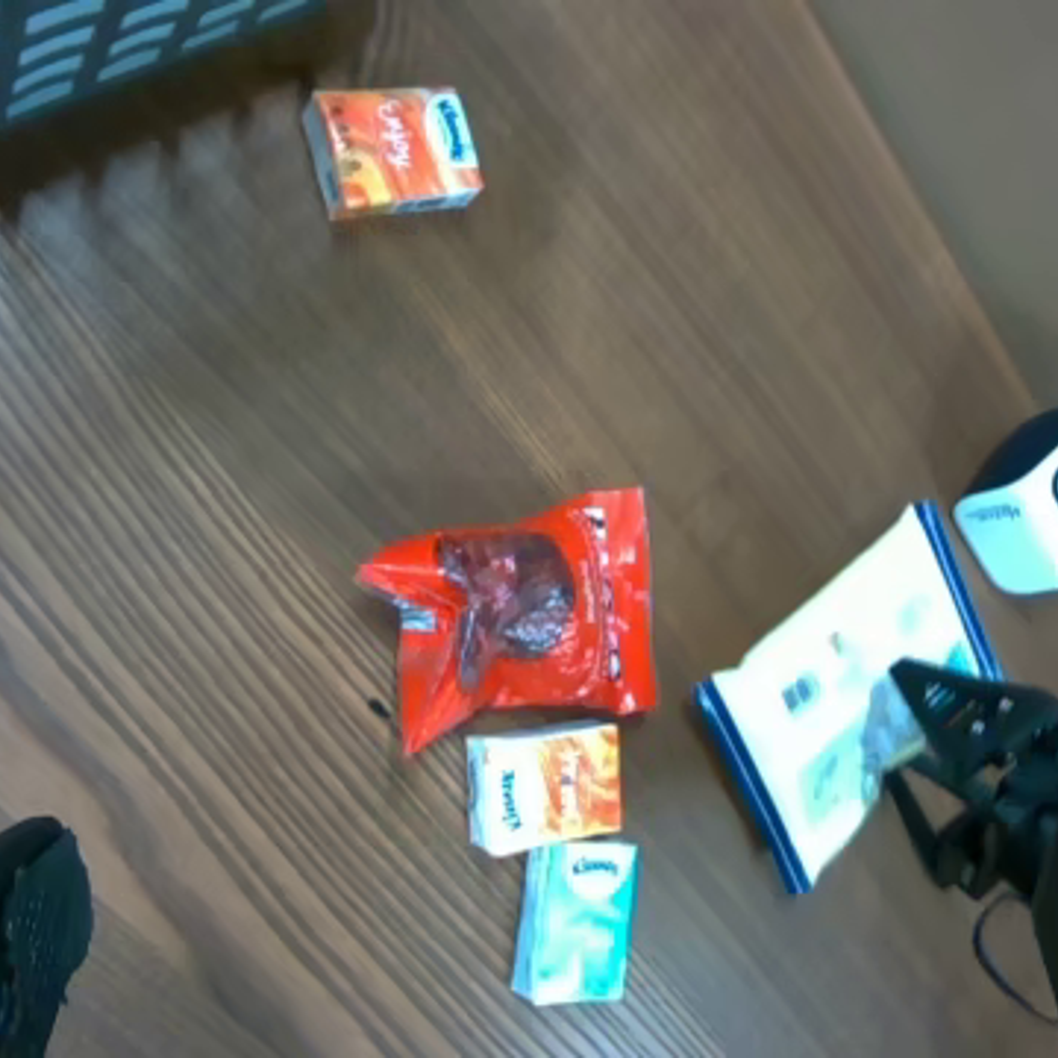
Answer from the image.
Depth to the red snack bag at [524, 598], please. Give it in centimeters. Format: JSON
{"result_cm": 42.6}
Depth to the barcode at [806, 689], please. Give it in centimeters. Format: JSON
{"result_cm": 55.1}
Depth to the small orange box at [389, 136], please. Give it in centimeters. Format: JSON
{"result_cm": 43.6}
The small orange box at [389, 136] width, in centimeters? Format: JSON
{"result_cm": 7.4}
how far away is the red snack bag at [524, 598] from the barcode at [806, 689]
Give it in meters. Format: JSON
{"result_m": 0.210}
